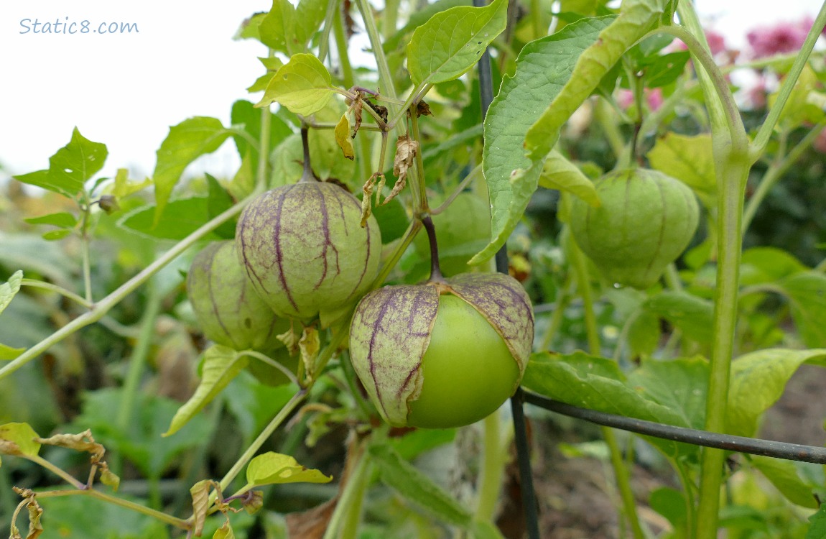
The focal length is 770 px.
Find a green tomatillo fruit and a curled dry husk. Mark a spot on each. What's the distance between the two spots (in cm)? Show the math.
Green tomatillo fruit: at (442, 348), depth ~ 19.6 cm
Curled dry husk: at (411, 328), depth ~ 19.6 cm
Difference in the image plane ~ 0.9 cm
Depth difference = 19.6 - 19.6 = 0.0 cm
Straight-line distance = sqrt(difference in the image plane**2 + depth difference**2) = sqrt(0.9**2 + 0.0**2) = 0.9 cm
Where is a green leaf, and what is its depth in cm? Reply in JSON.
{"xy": [519, 116], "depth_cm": 18.0}
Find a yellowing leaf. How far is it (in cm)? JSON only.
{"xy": [210, 383], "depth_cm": 25.2}
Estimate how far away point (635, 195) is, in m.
0.27
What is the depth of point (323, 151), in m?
0.25
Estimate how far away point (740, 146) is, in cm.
20.9
